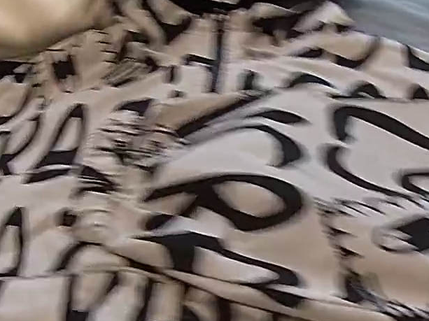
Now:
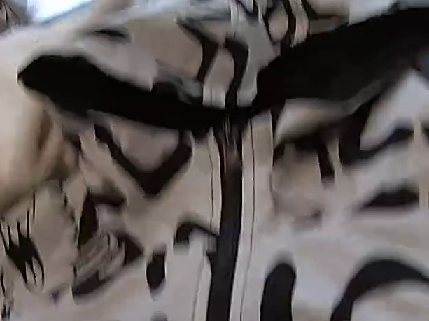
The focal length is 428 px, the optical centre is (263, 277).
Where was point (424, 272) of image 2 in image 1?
[325, 80]
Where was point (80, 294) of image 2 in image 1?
[116, 86]
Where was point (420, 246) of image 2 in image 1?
[324, 71]
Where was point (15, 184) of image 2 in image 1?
[61, 28]
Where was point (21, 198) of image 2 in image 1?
[63, 38]
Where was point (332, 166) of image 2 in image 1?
[278, 39]
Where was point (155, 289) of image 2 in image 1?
[171, 81]
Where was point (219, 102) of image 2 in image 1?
out of view
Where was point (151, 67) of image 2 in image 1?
out of view
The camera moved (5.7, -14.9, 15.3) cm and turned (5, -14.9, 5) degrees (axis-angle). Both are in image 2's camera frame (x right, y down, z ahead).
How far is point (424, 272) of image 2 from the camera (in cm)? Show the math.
In image 1: (325, 80)
Lens distortion: too large to triangulate
Estimated depth ≈ 18.5 cm
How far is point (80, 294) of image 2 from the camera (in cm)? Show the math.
In image 1: (116, 86)
Lens distortion: too large to triangulate
Estimated depth ≈ 24.7 cm
